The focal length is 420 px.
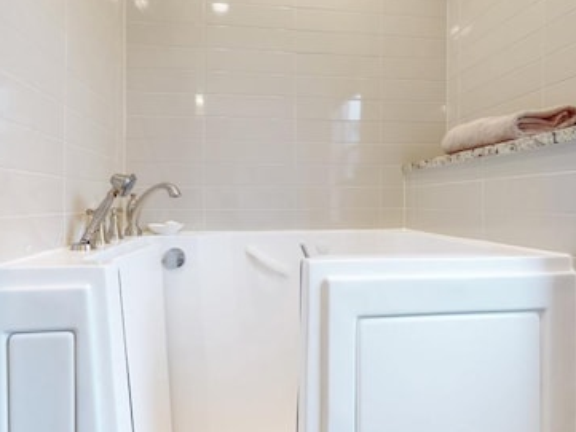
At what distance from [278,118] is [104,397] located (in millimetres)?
1367

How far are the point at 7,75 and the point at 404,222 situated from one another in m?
1.65

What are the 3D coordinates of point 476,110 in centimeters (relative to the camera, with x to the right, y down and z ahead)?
(80, -45, 183)

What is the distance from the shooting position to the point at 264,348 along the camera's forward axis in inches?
65.9

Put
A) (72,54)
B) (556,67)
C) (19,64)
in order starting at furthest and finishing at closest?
(556,67) → (72,54) → (19,64)

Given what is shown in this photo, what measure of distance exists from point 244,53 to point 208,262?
919 mm

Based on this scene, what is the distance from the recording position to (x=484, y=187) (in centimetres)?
134

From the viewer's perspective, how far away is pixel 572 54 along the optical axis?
1325mm

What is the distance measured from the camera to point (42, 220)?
3.12ft

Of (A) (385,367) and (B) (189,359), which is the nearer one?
(A) (385,367)

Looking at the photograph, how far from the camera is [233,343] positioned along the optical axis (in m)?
1.66

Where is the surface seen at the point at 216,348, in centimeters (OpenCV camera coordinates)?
(-28, 51, 164)

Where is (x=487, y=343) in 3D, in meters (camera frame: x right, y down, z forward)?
(0.43, 0.27, 0.94)

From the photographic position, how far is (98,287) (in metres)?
0.76

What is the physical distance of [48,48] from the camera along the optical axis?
98cm

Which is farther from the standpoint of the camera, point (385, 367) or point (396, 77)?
point (396, 77)

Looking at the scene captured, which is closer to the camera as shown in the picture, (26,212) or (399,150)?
(26,212)

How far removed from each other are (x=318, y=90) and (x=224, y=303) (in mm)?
1019

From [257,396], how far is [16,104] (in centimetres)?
131

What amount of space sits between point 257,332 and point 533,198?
1068 mm

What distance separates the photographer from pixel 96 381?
75 cm

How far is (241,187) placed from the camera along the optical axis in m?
1.84

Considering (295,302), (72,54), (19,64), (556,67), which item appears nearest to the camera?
(19,64)
